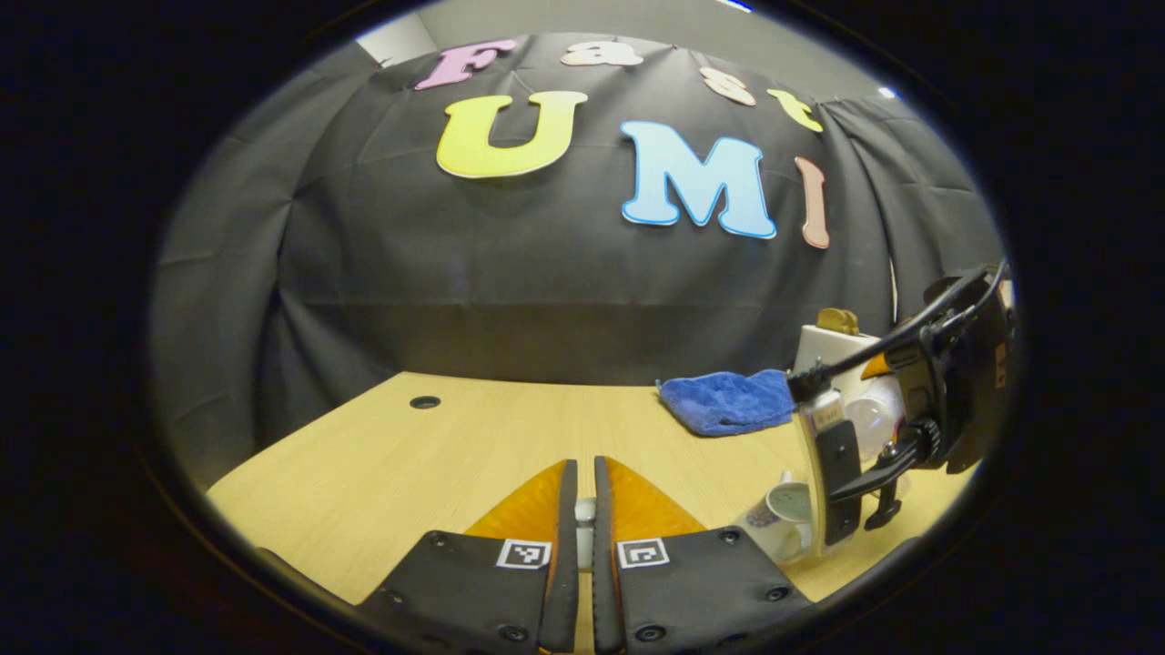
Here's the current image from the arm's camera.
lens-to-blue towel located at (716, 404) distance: 0.446 m
